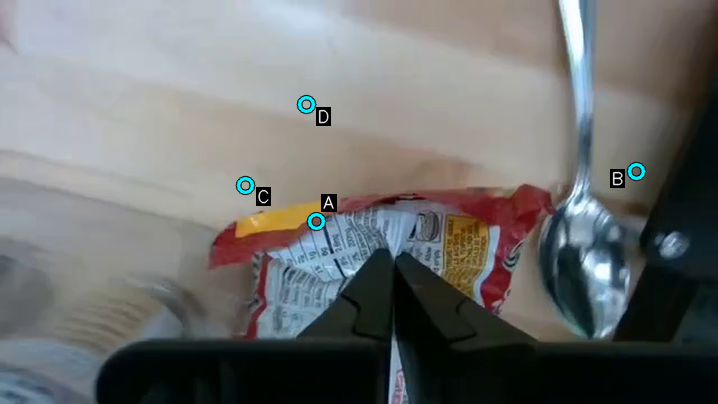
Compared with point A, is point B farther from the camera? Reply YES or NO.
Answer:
YES.
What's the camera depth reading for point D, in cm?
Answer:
Depth: 15.5 centimeters.
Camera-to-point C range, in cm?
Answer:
It's 16.2 centimeters away.
